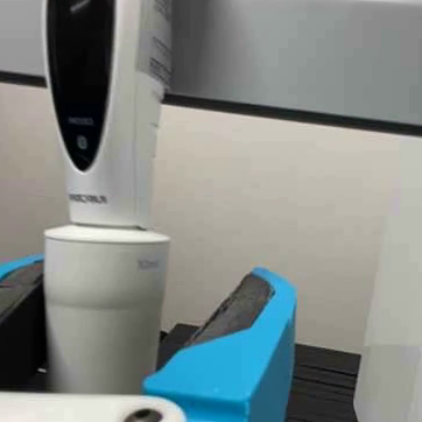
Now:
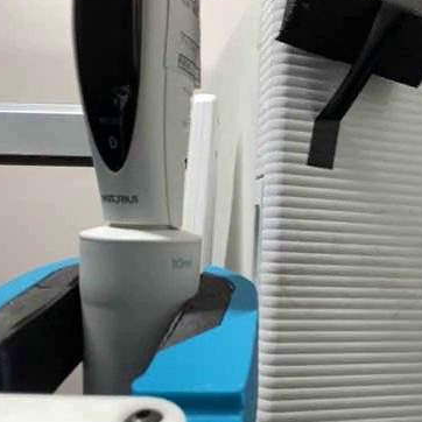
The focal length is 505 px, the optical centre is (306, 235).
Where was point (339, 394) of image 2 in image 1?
out of view
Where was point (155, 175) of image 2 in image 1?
moved
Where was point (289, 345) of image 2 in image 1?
out of view
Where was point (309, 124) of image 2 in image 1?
out of view
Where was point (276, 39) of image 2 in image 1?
out of view
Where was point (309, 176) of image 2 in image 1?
out of view
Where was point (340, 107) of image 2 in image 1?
out of view
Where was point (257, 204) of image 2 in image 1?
out of view
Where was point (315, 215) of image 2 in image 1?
out of view
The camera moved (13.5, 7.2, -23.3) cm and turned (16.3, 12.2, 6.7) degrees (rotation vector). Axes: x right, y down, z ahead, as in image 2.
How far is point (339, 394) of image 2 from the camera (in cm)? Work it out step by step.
Match in image 1: out of view, so can't triangulate
Depth by eye ≈ 34.8 cm
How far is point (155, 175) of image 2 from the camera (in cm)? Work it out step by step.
Match in image 1: it moved, so can't triangulate
Depth by eye ≈ 11.0 cm
